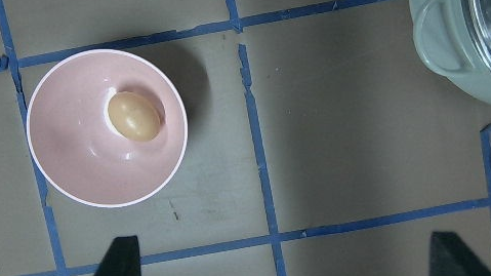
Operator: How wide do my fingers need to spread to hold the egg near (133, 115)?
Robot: I'd estimate 57 millimetres.
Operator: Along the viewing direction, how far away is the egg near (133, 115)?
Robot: Its depth is about 466 millimetres.
